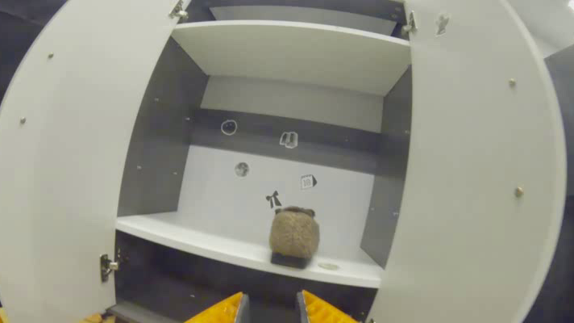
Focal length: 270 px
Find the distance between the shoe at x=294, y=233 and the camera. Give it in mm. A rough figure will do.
346 millimetres

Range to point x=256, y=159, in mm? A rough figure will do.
658 millimetres

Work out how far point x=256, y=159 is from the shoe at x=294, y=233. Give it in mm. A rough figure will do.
346 millimetres

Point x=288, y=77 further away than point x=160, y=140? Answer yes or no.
yes

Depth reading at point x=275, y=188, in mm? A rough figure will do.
641 millimetres

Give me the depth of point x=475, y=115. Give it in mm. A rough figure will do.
204 millimetres

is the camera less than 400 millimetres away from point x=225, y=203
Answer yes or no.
no

